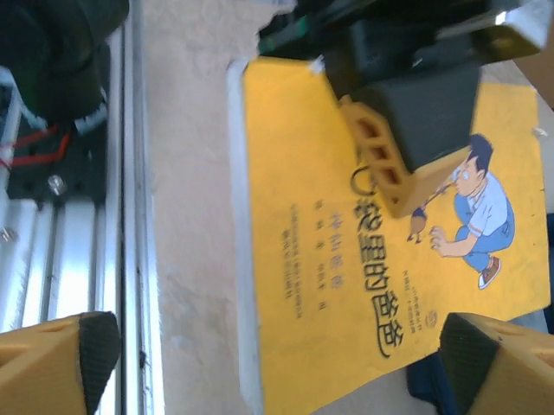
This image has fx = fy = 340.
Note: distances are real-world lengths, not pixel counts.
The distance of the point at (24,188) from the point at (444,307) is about three hundred seventeen millimetres.
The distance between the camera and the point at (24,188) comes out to two hundred seventy-four millimetres.
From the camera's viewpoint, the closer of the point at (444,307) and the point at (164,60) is the point at (444,307).
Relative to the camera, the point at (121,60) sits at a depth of three hundred eighty-seven millimetres.
